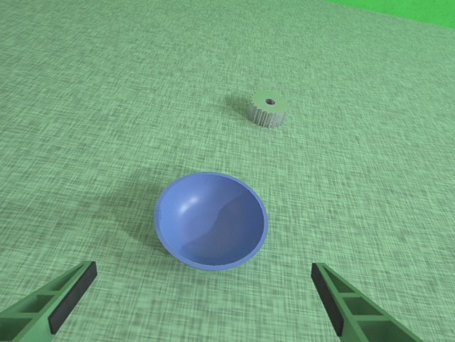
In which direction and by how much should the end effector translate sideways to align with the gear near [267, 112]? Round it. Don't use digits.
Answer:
right: five centimetres
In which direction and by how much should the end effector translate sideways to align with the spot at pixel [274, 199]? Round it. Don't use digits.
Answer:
right: five centimetres
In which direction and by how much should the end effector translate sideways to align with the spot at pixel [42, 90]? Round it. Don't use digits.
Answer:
left: nineteen centimetres
